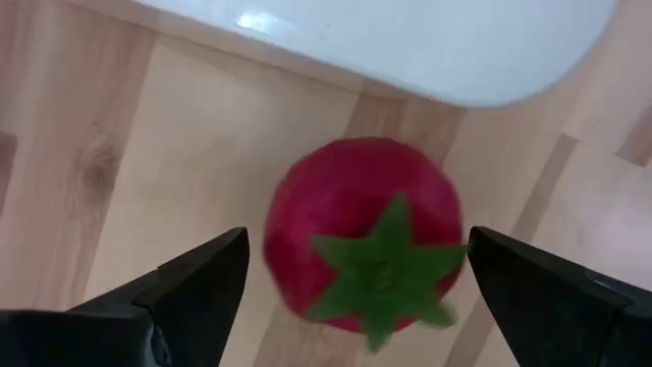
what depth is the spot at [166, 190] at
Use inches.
5.8 inches

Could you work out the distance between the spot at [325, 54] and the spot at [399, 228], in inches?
1.9 inches

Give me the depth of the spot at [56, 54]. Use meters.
0.136 meters

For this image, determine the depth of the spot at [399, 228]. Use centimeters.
8.7 centimeters

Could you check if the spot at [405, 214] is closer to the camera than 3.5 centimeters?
no

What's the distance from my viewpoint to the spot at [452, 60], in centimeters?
6.4 centimeters

